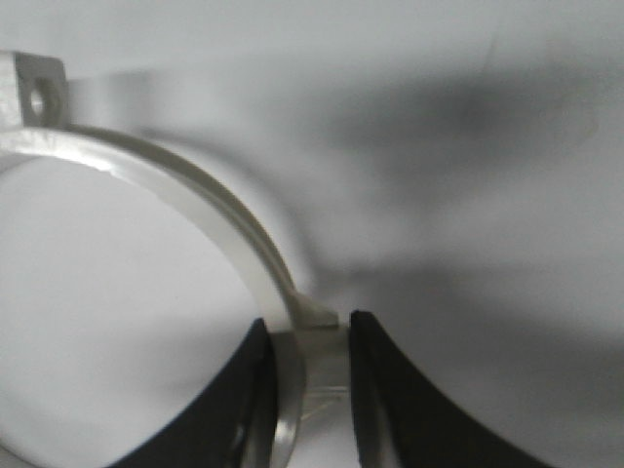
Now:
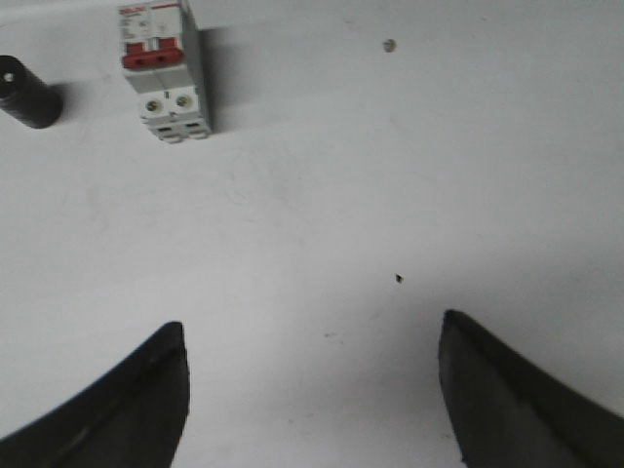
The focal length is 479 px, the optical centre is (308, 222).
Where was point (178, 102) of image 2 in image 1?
out of view
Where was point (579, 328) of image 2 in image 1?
out of view
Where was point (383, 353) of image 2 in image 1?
out of view
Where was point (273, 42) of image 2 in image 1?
out of view
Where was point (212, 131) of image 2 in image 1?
out of view
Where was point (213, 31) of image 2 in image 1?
out of view
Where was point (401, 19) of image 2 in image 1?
out of view
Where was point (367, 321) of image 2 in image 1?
out of view
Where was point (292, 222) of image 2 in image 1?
out of view
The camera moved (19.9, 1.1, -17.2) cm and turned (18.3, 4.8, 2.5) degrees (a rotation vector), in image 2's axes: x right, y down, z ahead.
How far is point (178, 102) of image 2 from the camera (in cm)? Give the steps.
Same point in image 1: out of view, so can't triangulate
Depth ≈ 28.9 cm
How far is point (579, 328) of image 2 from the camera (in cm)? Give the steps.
Same point in image 1: out of view, so can't triangulate
Depth ≈ 30.6 cm
